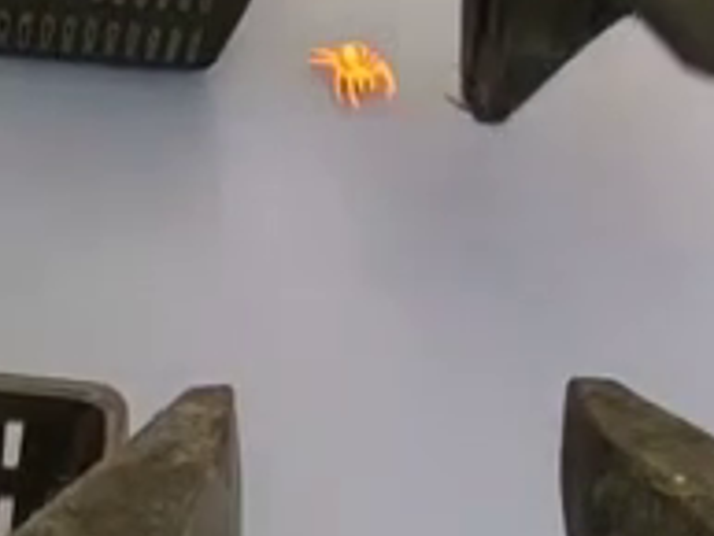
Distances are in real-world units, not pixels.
How long would a straight line from the spot at (x=24, y=24) to the spot at (x=471, y=519) be? -> Approximately 20.5 centimeters
How far back from the lens is the spot at (x=24, y=24)? -> Approximately 37.4 centimeters
Determine whether the spot at (x=627, y=101) is positioned at a distance of less than 100 centimeters from the camera. (yes/no) -> Yes
